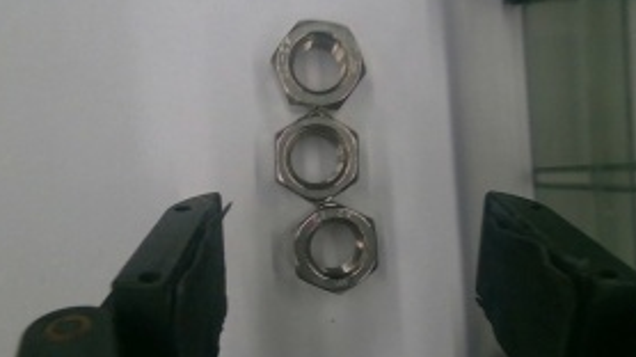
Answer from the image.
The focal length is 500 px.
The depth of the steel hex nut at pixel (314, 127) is 4.9 inches.
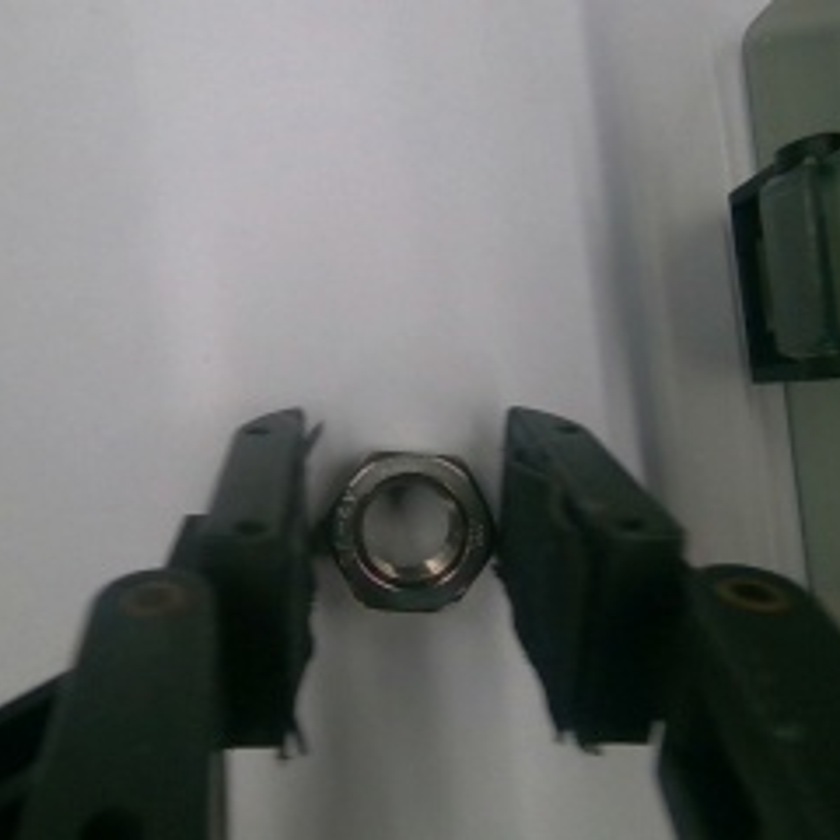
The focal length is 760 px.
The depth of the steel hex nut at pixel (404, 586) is 3.9 inches.
